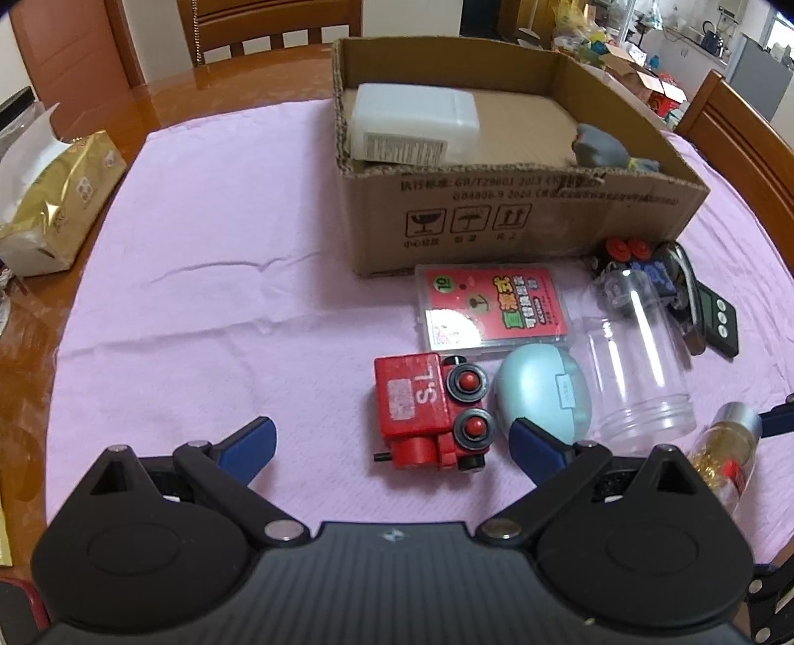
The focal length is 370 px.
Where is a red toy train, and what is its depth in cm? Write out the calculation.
Location: (434, 419)
Opposite edges: (435, 354), (435, 466)
Size in pixels = 466 - 354 = 112 px
True size ≈ 4.9 cm
Distance from the camera = focal length × true size / size in pixels = 370 × 4.9 / 112 = 16.2 cm
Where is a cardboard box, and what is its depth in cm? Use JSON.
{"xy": [522, 205], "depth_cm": 17.7}
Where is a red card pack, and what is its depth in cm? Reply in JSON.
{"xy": [481, 307], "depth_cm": 19.6}
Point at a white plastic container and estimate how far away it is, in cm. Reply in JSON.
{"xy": [398, 124], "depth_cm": 20.5}
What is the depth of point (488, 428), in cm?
14.7
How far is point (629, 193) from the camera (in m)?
0.174
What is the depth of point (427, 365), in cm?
16.0
